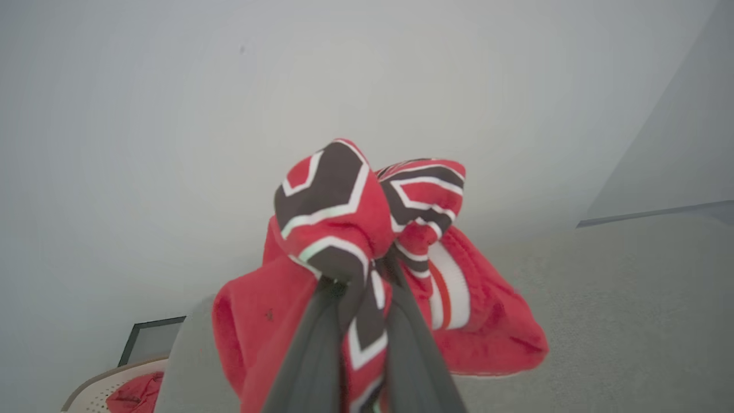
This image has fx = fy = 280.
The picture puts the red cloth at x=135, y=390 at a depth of 51.8 cm.
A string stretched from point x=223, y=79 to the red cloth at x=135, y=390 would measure 61.5 cm.
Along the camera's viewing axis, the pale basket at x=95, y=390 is 49.0 cm out.
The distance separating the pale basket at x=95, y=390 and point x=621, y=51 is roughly 112.2 cm.
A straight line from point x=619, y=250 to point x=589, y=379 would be 26.4 cm long.
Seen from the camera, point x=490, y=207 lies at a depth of 64.4 cm.
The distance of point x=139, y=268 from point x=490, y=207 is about 78.5 cm.
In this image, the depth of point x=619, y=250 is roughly 48.5 cm.
